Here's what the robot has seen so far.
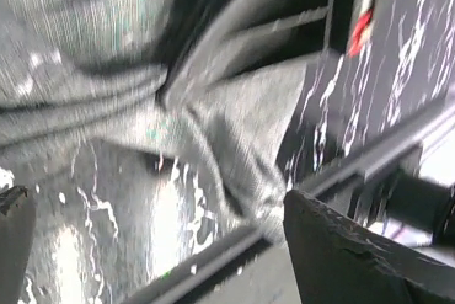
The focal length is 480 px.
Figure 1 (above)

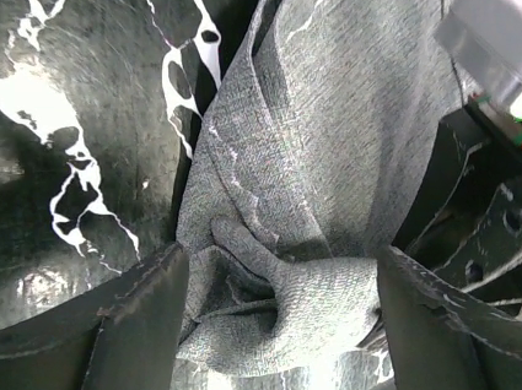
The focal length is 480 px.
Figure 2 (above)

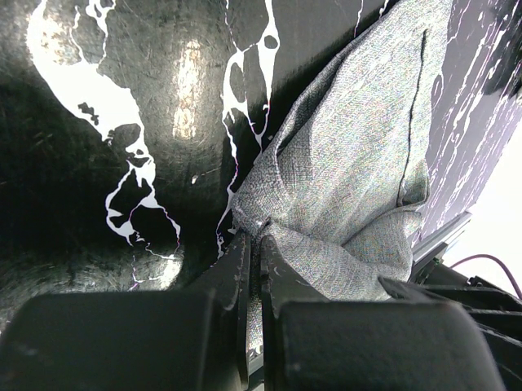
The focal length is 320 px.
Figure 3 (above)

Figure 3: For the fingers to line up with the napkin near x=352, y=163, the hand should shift 57 mm right.
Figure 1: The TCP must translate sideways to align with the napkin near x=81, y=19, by 32 mm left.
